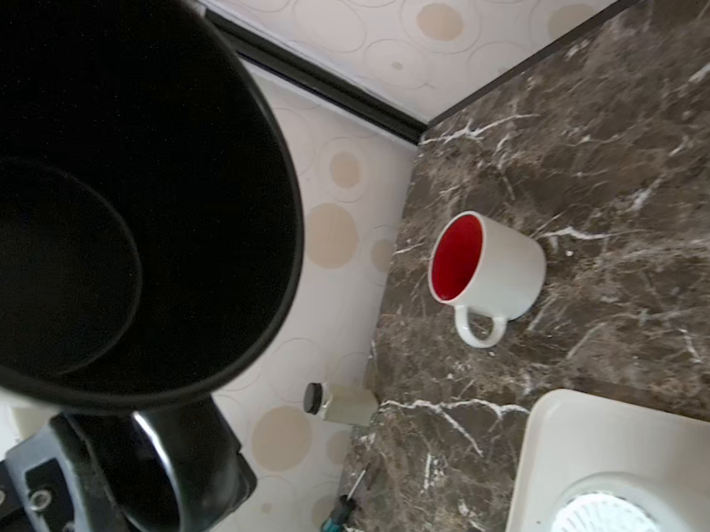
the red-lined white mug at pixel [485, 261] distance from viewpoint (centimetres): 37.0
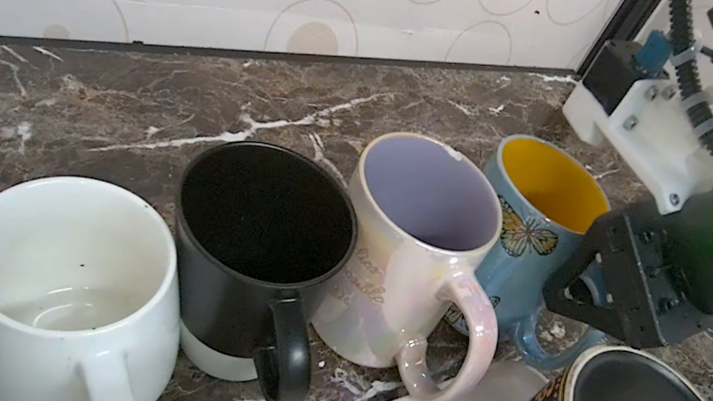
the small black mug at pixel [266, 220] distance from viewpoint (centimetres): 34.1
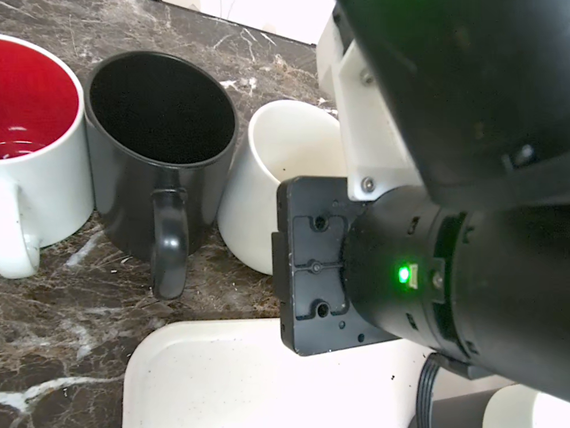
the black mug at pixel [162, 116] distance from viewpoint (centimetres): 25.5
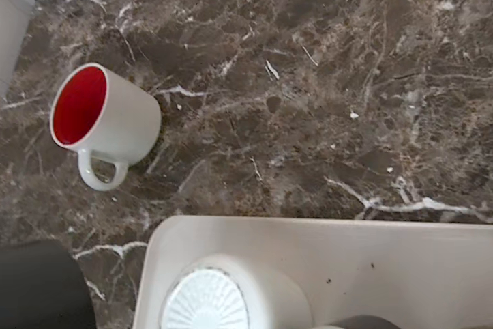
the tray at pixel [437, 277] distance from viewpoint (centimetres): 32.4
